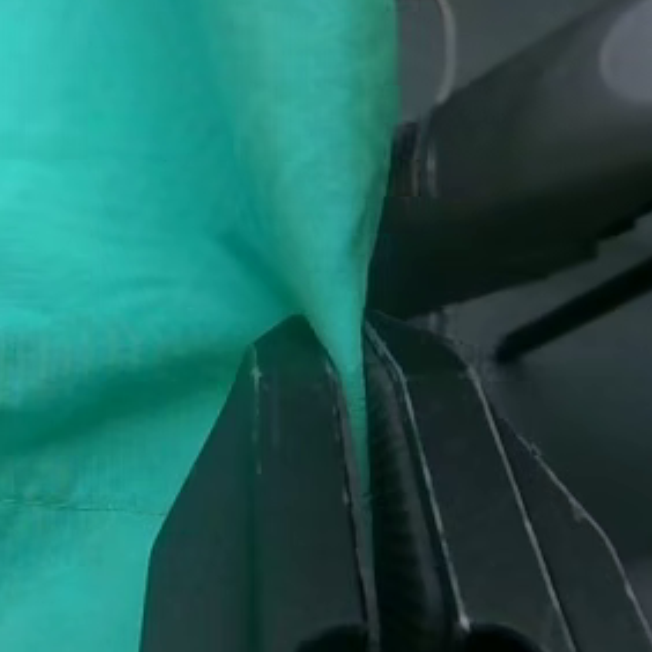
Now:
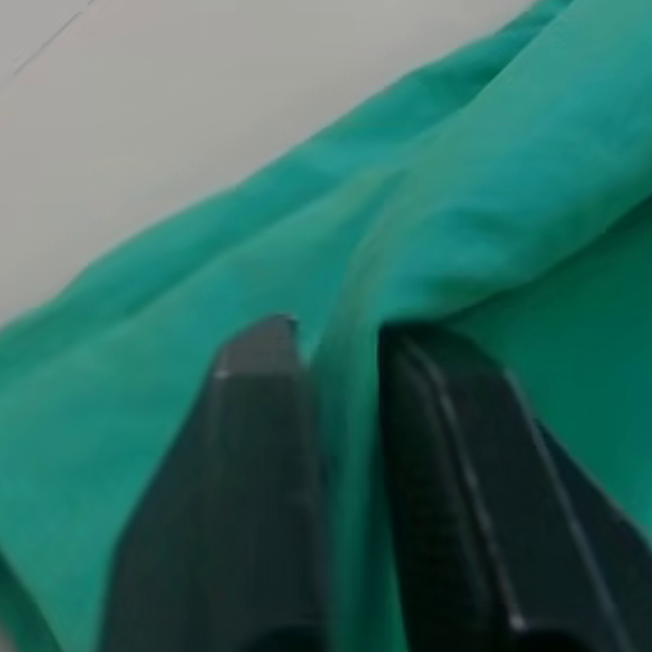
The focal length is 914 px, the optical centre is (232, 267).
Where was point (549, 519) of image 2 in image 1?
on the gripper
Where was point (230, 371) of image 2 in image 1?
on the gripper
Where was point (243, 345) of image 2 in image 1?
on the gripper
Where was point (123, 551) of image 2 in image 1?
on the gripper
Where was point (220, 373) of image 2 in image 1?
on the gripper
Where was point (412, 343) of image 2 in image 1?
on the gripper
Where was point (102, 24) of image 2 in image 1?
out of view
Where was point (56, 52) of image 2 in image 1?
out of view
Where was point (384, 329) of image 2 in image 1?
on the gripper
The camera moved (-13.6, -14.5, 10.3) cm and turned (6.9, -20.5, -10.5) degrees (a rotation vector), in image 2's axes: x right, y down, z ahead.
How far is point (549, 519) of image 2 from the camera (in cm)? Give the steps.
Same point in image 1: it moves with the camera, so can't triangulate
Depth by eye ≈ 6.2 cm
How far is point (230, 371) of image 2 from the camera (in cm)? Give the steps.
Same point in image 1: it moves with the camera, so can't triangulate
Depth by eye ≈ 7.4 cm
